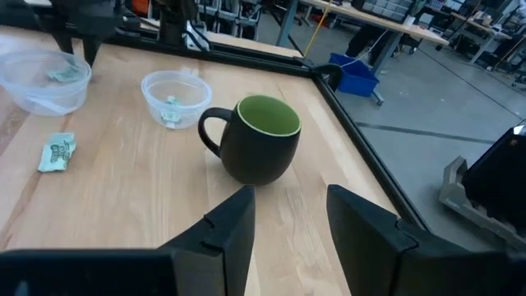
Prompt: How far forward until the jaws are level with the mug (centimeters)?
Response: 19.9

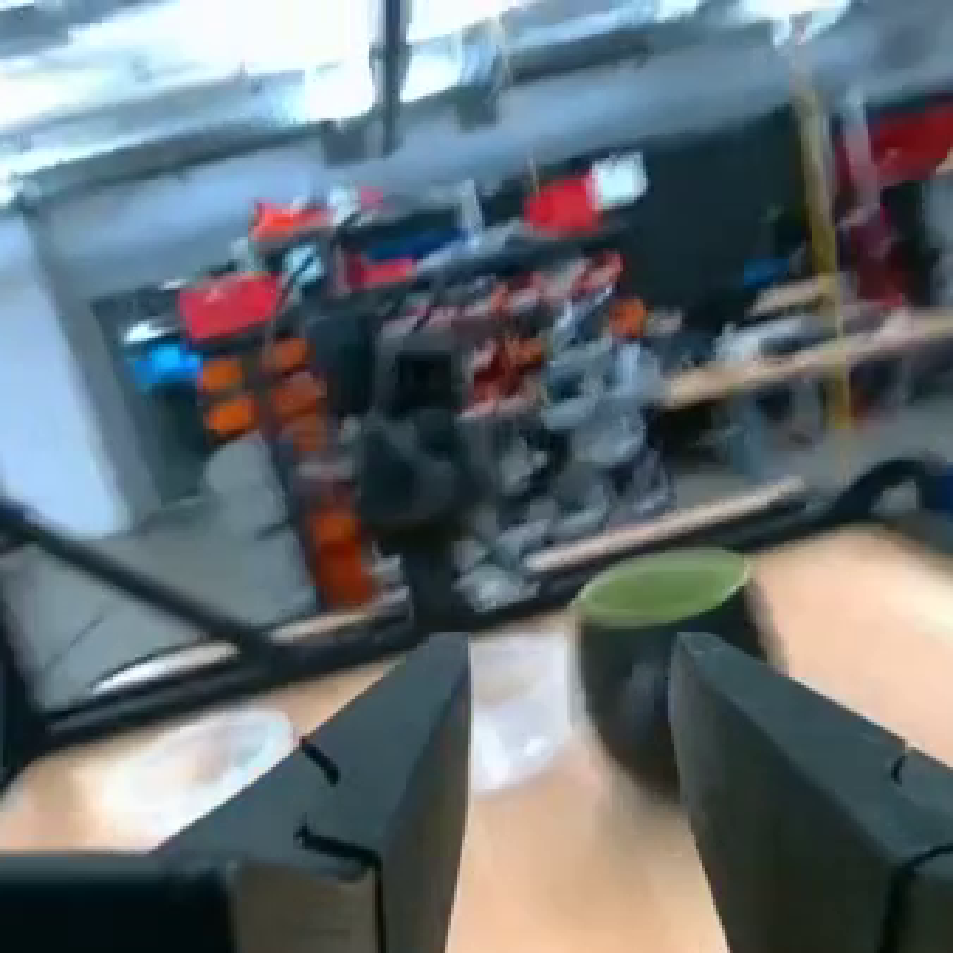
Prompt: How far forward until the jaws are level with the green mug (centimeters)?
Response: 29.1

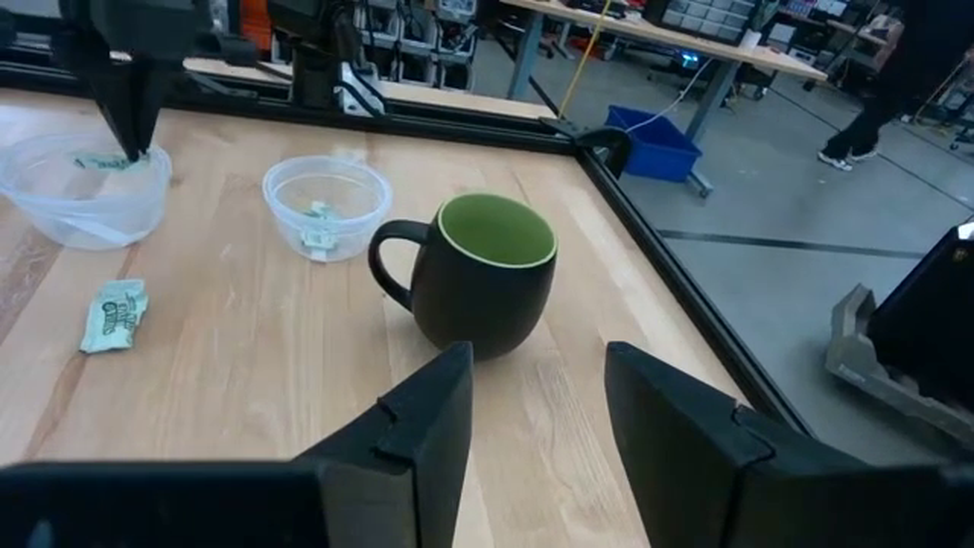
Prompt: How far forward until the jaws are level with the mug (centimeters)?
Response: 19.7

